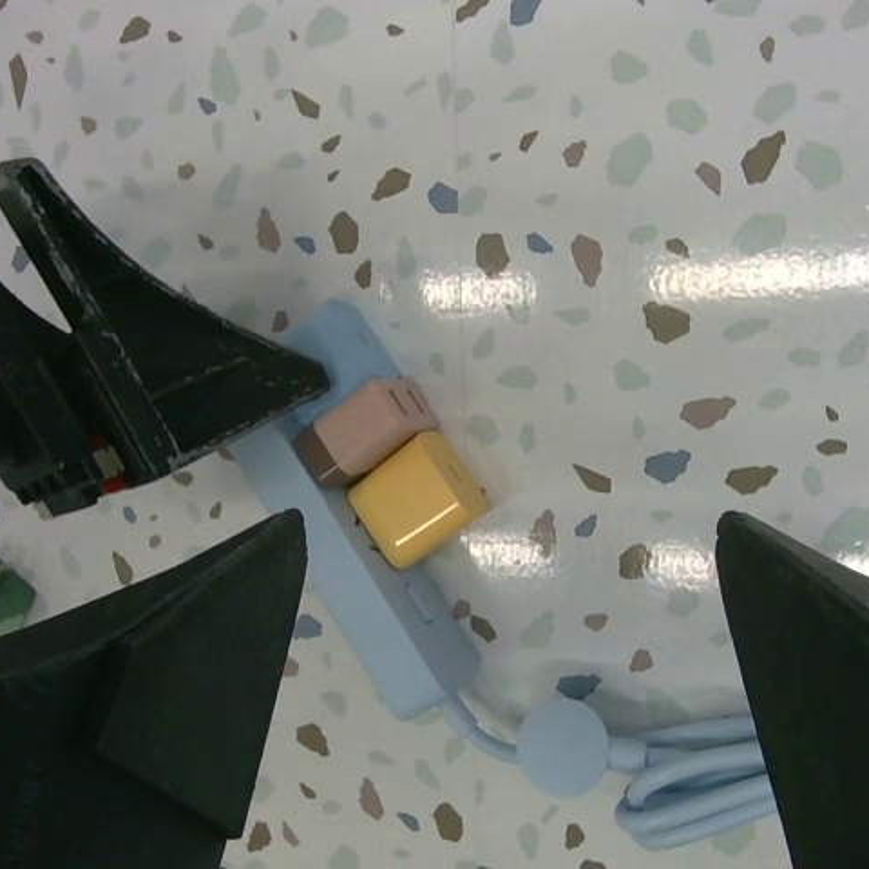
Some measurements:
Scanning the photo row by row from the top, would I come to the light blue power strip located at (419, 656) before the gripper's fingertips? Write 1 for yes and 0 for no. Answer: 0
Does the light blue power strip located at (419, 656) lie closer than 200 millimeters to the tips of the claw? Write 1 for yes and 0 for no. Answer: 1
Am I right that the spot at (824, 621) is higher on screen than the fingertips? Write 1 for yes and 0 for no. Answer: 0
